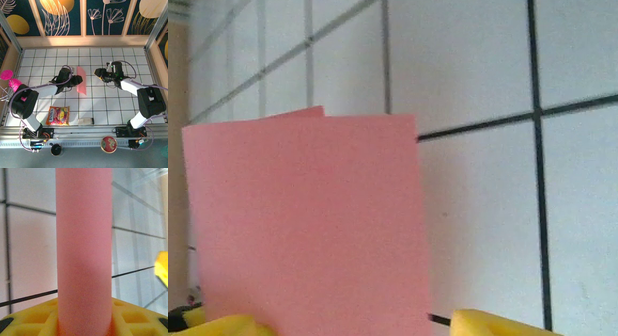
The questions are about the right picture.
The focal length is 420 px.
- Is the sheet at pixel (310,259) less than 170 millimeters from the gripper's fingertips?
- Yep
